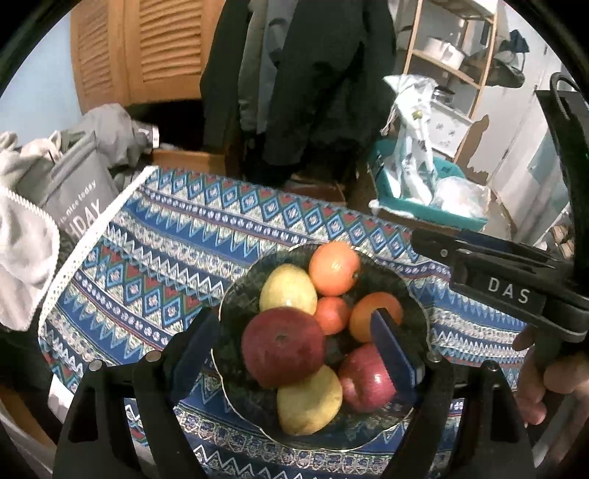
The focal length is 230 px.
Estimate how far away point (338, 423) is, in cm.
19.5
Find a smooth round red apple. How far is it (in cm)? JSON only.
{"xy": [283, 341], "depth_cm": 15.7}
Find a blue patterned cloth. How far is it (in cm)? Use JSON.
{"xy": [187, 233], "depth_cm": 32.4}
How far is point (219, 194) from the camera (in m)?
0.364
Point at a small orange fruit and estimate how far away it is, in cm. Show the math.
Pixel: (334, 265)
Opposite edges: (334, 241), (334, 296)
Apparent size = 296 - 241 = 55 px
Real size: about 6.2 cm
Distance = focal length * real size / apparent size = 230 * 6.2 / 55 = 25.9 cm
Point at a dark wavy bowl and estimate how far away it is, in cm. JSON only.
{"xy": [350, 429], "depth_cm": 18.8}
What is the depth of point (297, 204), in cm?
36.3
